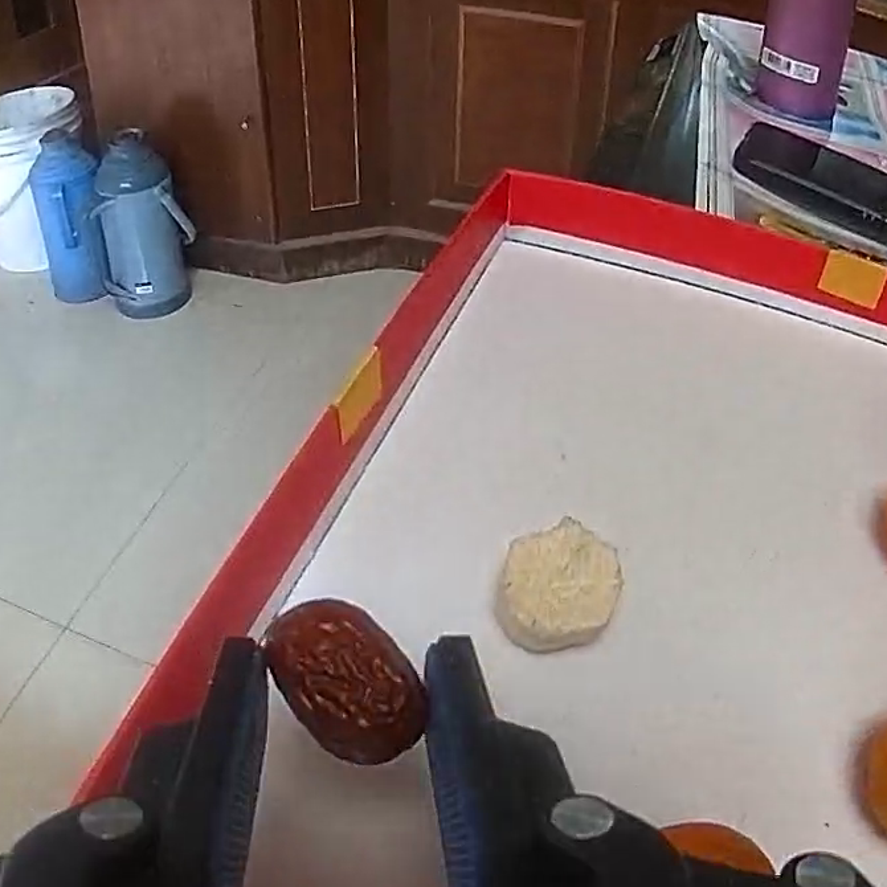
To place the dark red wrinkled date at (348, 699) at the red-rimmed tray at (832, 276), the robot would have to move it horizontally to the right in the image.
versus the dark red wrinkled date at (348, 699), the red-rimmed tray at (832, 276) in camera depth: farther
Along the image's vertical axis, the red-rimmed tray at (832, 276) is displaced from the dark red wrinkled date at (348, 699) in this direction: up.
